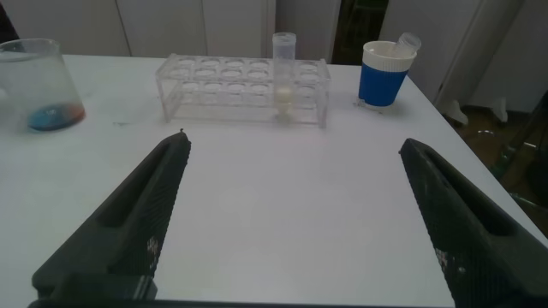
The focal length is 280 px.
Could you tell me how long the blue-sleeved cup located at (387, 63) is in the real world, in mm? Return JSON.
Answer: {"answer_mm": 102}
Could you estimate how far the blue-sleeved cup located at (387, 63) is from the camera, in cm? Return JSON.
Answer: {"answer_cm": 40.0}
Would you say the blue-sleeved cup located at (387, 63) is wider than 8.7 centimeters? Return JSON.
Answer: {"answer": false}
